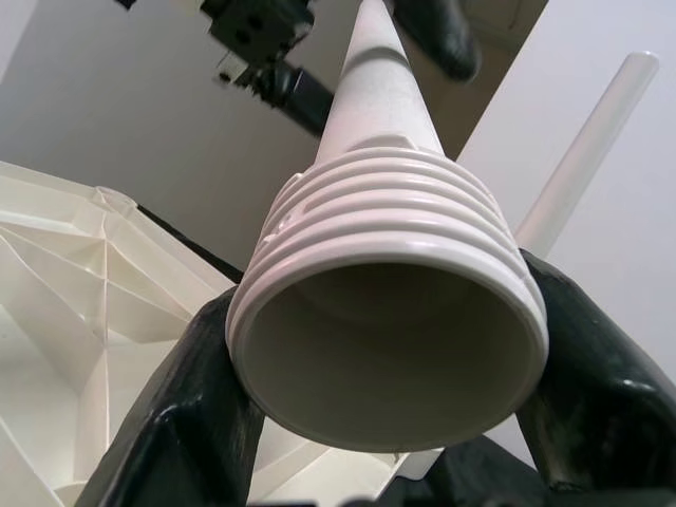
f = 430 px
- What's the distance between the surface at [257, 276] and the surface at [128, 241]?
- 41.2 centimeters
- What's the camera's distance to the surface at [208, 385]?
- 6.1 centimeters
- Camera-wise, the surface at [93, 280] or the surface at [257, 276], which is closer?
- The surface at [257, 276]
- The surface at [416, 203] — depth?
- 5.9 centimeters
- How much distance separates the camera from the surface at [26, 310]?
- 24.3 centimeters
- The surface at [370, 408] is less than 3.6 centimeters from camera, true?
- No
